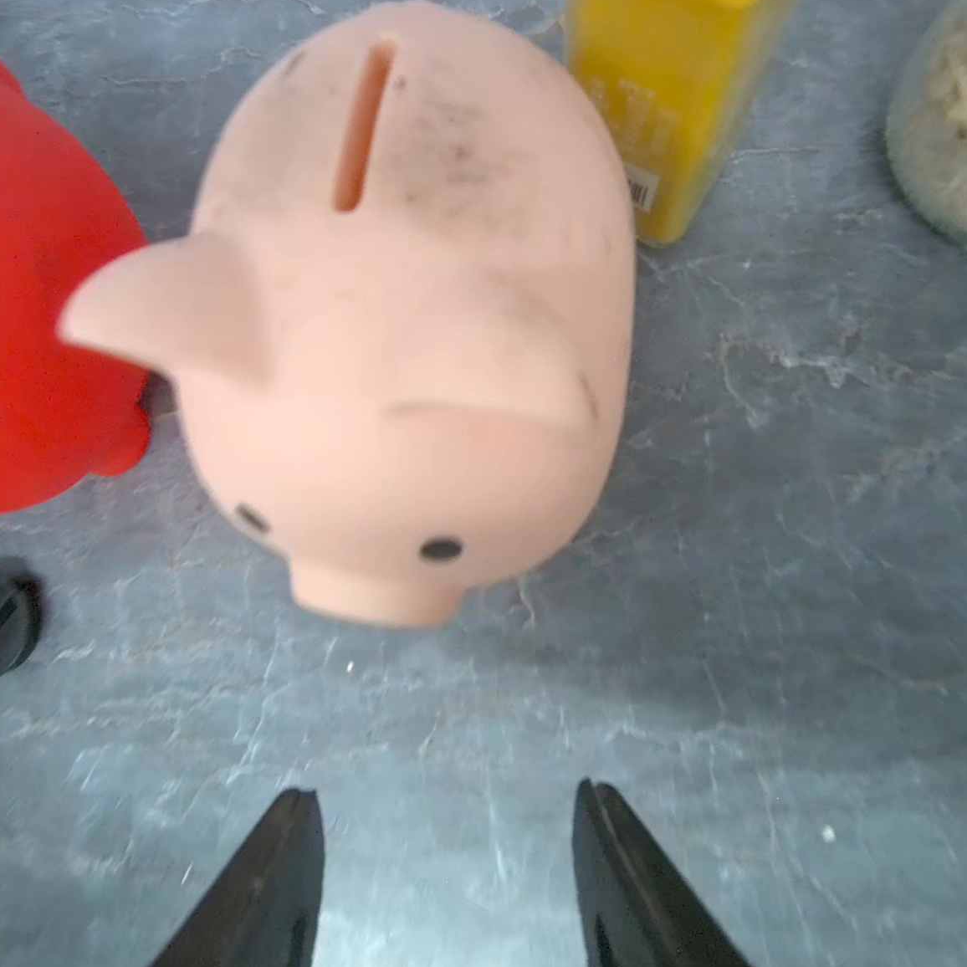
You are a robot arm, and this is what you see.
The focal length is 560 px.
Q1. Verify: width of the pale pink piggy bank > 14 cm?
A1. No.

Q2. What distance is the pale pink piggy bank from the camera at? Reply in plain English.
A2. It's about 8.3 cm away.

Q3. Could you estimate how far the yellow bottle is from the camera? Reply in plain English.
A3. 12.1 cm, roughly.

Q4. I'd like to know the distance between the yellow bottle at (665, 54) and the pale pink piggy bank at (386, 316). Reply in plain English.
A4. ~9.4 cm

